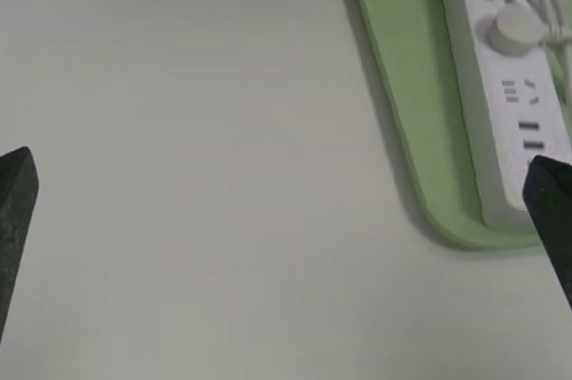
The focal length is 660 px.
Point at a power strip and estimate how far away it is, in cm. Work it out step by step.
Pixel: (504, 85)
Edge pixels: (458, 83), (550, 66)
Span in the image = √((550 - 458)² + (83 - 66)²) = 94 px
Real span ≈ 5.6 cm
Distance = focal length × real span / span in the image = 660 × 5.6 / 94 = 39.3 cm
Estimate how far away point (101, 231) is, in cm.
37.1
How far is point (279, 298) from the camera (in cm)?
36.2
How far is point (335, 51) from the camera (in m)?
0.45
